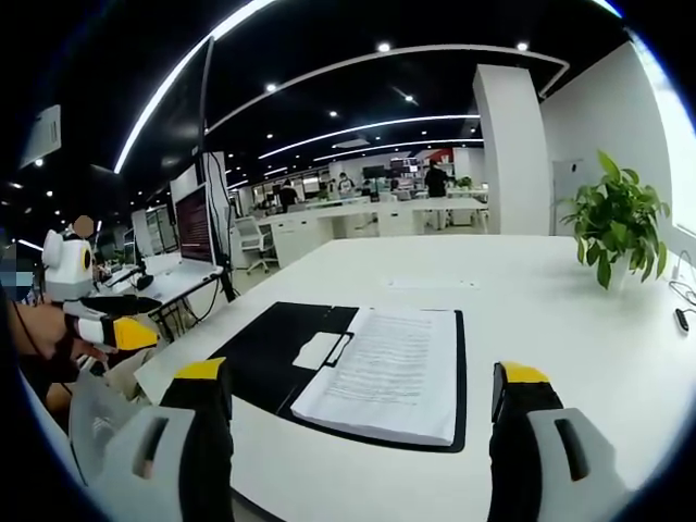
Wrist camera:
[INFO] measured depth of point (212, 390) (cm): 6.7
[INFO] lens-to-point (370, 332) distance (cm): 42.6
[INFO] point (244, 309) vs point (183, 159) nearer camera: point (183, 159)
[INFO] camera depth of point (278, 227) (cm): 293.3
